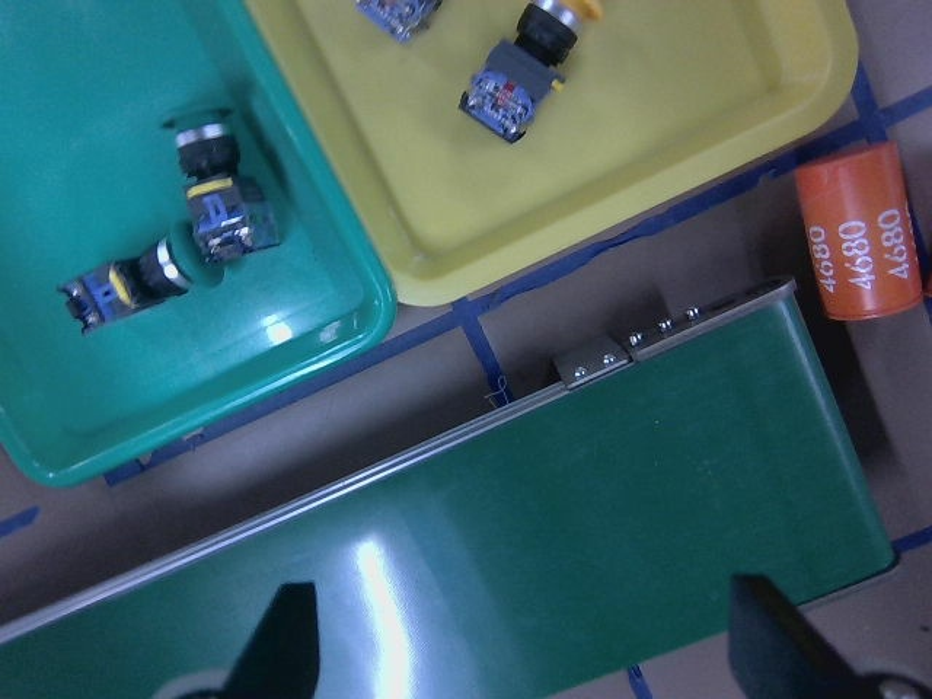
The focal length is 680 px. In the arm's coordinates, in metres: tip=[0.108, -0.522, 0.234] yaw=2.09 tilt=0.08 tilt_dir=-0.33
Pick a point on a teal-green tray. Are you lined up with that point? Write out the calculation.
Teal-green tray: at (98, 72)
Going straight down, the gripper lands at: (515, 410)
Offset right in the image ≈ -0.219 m
Offset up in the image ≈ 0.176 m
Image right, in the arm's axes = (cos(yaw), sin(yaw)) = (cos(2.09), sin(2.09)) = (-0.496, 0.868)
Image up, in the arm's axes = (-sin(yaw), cos(yaw)) = (-0.868, -0.496)
Move = offset right × image right + offset up × image up = -0.219 × (-0.496, 0.868) + 0.176 × (-0.868, -0.496) = (-0.044, -0.277) m
New position = tip + move = (0.108, -0.522) + (-0.044, -0.277) = (0.064, -0.799) m
Distance to move = √((-0.044)² + (-0.277)²) = 0.280 m
Lined up (within 0.02 m)? 0.280 ≥ 0.02, so no
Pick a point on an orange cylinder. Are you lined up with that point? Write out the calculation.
Orange cylinder: at (852, 192)
Going straight down, the gripper lands at: (515, 410)
Offset right in the image ≈ 0.161 m
Offset up in the image ≈ 0.099 m
Image right, in the arm's axes = (cos(yaw), sin(yaw)) = (cos(2.09), sin(2.09)) = (-0.496, 0.868)
Image up, in the arm's axes = (-sin(yaw), cos(yaw)) = (-0.868, -0.496)
Move = offset right × image right + offset up × image up = 0.161 × (-0.496, 0.868) + 0.099 × (-0.868, -0.496) = (-0.166, 0.091) m
New position = tip + move = (0.108, -0.522) + (-0.166, 0.091) = (-0.058, -0.431) m
Distance to move = √((-0.166)² + 0.091²) = 0.189 m
Lined up (within 0.02 m)? 0.189 ≥ 0.02, so no
